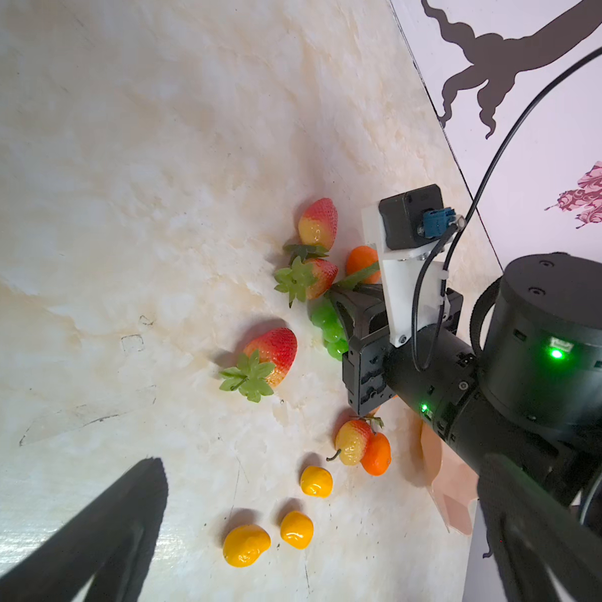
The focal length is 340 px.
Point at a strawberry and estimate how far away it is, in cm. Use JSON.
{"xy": [306, 279], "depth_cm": 27.8}
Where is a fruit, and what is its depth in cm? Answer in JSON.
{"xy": [249, 540], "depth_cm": 25.7}
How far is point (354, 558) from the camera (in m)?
0.396
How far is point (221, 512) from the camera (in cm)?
26.2
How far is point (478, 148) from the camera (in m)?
0.637
